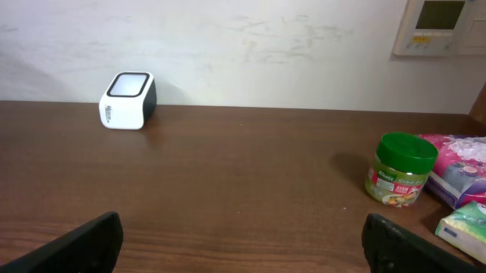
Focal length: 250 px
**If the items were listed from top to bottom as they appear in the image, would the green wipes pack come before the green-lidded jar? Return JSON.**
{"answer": "no"}

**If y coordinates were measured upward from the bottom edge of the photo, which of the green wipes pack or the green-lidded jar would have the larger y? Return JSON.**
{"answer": "the green-lidded jar"}

